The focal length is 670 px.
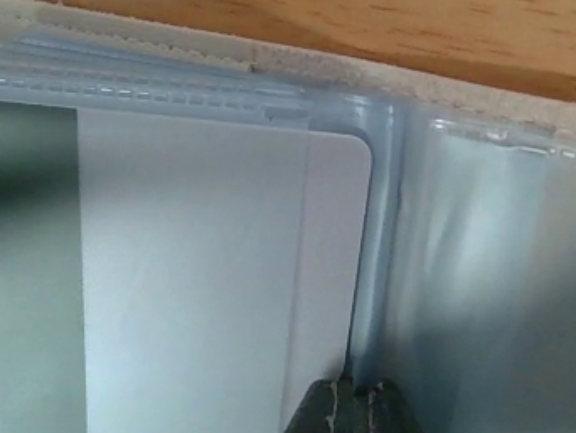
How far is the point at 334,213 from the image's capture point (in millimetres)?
85

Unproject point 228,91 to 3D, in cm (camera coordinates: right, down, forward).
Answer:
(-0.7, -1.5, 8.1)

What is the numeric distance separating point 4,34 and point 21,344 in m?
0.06

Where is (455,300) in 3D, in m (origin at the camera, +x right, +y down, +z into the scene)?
(0.021, 0.011, 0.083)

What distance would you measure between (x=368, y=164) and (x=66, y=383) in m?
0.05

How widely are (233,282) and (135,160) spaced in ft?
0.07

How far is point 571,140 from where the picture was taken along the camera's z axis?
70mm

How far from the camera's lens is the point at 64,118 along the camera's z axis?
82mm

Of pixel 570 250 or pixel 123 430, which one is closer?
pixel 570 250

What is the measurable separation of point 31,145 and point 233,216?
26mm

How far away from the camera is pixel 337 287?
0.291ft

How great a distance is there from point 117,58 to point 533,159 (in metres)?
0.07

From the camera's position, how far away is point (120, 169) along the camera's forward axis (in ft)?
0.28

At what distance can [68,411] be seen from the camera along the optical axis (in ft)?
0.32

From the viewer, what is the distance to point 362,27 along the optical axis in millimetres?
84

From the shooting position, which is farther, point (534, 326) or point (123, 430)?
point (123, 430)

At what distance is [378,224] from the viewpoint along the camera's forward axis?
85 millimetres

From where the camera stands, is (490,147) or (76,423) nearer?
(490,147)

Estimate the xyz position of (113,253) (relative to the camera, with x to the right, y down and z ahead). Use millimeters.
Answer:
(-22, 5, 89)

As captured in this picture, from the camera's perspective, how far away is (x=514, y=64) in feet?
0.24
